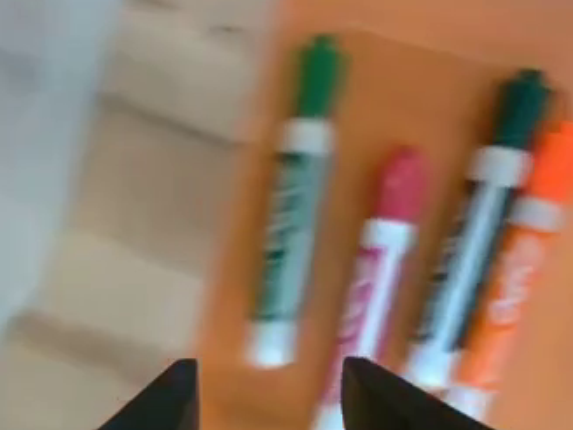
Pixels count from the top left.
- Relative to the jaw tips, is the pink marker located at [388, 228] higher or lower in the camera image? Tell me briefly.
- In the camera image, the pink marker located at [388, 228] appears higher than the jaw tips.
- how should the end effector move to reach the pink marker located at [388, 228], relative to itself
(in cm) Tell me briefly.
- Move 4.9 cm to the right, 0.4 cm up and 11.0 cm forward.
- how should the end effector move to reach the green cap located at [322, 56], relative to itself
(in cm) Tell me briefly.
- Move 2.2 cm to the right, 6.3 cm up and 11.9 cm forward.
